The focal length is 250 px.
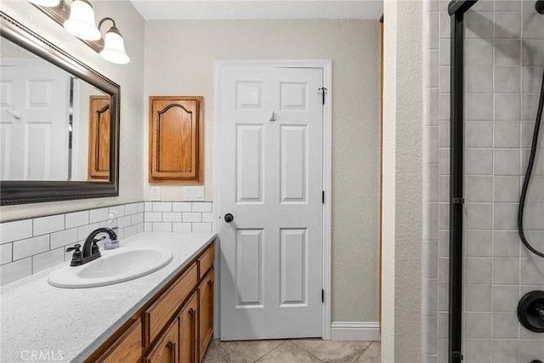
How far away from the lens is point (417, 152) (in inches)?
39.6

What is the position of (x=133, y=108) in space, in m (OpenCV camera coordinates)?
(-1.02, -0.54, 1.87)

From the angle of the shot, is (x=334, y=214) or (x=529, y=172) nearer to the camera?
(x=529, y=172)

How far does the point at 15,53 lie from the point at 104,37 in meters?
0.66

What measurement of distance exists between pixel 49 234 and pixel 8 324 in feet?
1.74

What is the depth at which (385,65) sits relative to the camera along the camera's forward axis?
3.63 feet

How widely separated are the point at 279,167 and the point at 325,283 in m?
0.97

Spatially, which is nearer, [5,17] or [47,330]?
[47,330]

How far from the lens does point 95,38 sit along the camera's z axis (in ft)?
4.00

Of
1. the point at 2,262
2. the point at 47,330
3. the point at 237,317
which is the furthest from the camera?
the point at 237,317

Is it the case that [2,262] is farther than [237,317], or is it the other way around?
[237,317]

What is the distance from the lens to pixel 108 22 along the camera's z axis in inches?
62.1

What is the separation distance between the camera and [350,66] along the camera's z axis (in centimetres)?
198

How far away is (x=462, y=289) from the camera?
0.98 m

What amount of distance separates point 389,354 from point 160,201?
1.77m

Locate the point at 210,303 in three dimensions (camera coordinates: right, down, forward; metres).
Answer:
(-0.45, 0.89, 1.85)

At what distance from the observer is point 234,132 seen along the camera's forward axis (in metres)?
1.97

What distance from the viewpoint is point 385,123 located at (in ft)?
3.66

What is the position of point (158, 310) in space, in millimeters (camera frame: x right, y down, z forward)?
(-454, 517, 1017)

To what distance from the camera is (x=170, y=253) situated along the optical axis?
1290 millimetres

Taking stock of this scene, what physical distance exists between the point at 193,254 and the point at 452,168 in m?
1.29

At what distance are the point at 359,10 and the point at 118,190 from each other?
215 centimetres

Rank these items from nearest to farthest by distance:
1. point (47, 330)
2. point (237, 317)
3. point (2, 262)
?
point (47, 330) → point (2, 262) → point (237, 317)
